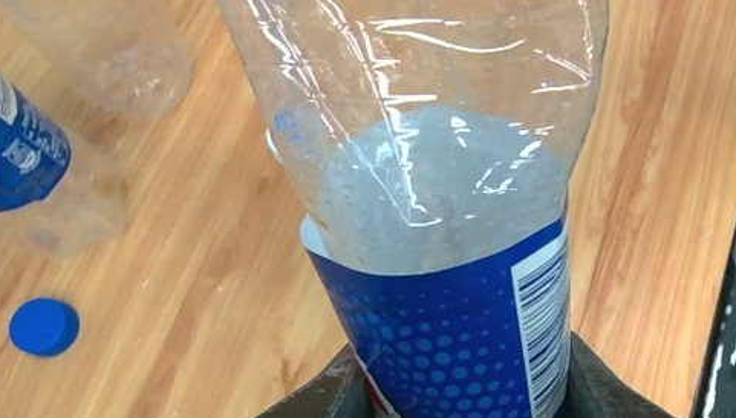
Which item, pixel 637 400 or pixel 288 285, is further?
pixel 288 285

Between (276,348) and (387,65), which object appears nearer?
(387,65)

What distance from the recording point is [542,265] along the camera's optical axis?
0.311 ft

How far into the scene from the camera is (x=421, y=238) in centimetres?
9.2

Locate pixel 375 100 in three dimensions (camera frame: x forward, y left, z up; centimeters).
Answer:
(10.0, -0.2, 1.6)

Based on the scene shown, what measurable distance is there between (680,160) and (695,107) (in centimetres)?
3.6

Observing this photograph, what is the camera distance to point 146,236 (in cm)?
39.0

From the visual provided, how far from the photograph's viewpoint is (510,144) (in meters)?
0.096

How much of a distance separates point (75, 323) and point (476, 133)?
1.090 feet

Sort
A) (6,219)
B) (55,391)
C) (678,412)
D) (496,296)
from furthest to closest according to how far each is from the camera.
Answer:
1. (55,391)
2. (6,219)
3. (678,412)
4. (496,296)

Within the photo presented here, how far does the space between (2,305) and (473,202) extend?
36.4 cm

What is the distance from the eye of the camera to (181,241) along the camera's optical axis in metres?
0.385

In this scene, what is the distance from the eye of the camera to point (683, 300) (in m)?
0.331

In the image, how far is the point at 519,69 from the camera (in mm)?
101

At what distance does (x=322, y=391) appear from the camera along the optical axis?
0.104 metres

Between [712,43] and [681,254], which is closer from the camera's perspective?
[681,254]

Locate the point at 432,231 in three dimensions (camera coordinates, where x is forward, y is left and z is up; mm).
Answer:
(92, -9, -3)

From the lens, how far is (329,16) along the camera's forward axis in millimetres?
102

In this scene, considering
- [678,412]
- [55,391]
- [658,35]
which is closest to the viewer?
[678,412]

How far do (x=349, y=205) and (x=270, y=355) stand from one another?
0.895ft

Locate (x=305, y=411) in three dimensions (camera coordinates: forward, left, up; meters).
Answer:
(0.095, 0.009, -0.029)

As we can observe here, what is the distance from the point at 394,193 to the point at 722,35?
1.239 ft
